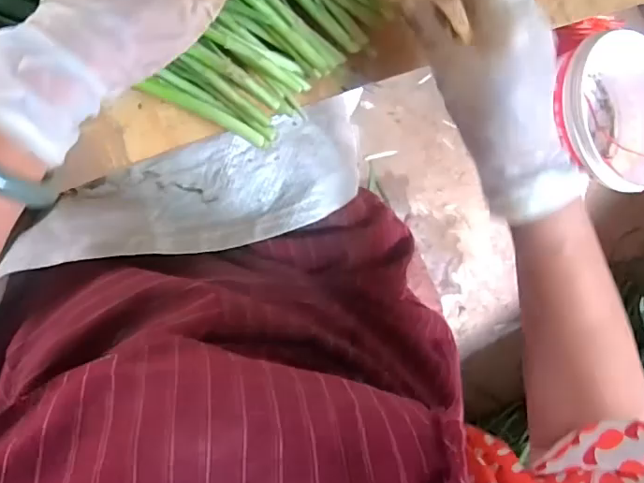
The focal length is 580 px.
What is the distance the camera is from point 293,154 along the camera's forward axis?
0.372 metres

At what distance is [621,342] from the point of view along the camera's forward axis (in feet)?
0.954

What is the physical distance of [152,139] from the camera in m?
0.315

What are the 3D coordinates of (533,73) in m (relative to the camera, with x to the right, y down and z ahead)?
(0.104, -0.077, 0.255)

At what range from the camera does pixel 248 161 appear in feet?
1.215

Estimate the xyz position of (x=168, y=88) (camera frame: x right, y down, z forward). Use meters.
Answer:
(-0.083, -0.085, 0.300)

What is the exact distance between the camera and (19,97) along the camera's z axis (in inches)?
7.53

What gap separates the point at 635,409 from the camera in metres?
0.291

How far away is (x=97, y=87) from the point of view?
0.218 metres

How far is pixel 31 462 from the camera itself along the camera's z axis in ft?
0.542

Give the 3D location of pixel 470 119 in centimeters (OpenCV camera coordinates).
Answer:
(7.5, -5.8, 27.2)

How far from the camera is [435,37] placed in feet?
0.876
